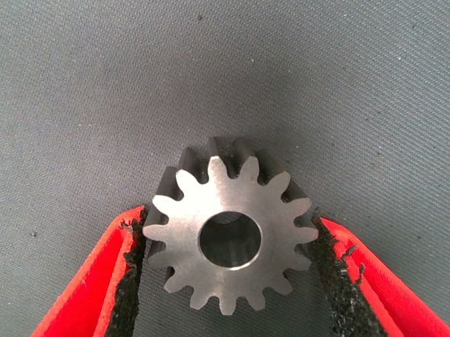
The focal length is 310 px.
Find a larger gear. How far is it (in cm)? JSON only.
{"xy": [227, 234], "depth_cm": 9.0}
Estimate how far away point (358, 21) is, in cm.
9.1
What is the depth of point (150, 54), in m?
0.092
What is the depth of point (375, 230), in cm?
10.5
